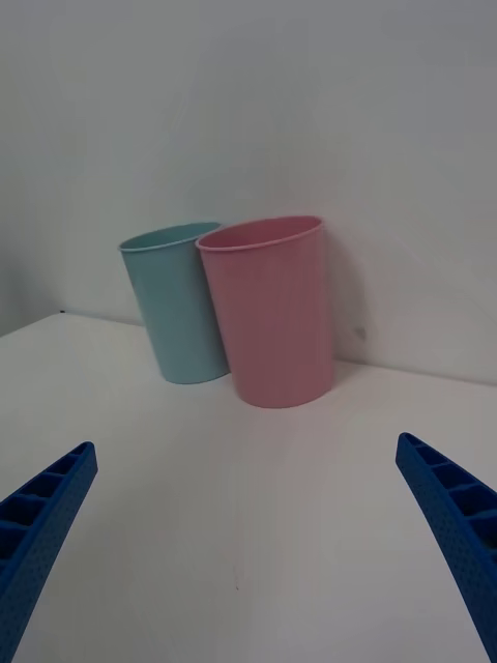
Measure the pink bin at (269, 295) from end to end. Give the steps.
Physical size ≈ 26.7 cm
Endpoints: (258, 221), (281, 406)
Size in the image = √((281 − 258)² + (406 − 221)²) = 186 px
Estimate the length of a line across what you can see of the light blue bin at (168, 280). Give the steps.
Physical size ≈ 26.5 cm
Endpoints: (168, 228), (178, 383)
Size in the image = √((178 − 168)² + (383 − 228)²) = 155 px
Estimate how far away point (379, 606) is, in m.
0.295
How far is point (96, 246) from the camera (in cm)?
88.4
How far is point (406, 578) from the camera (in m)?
0.309
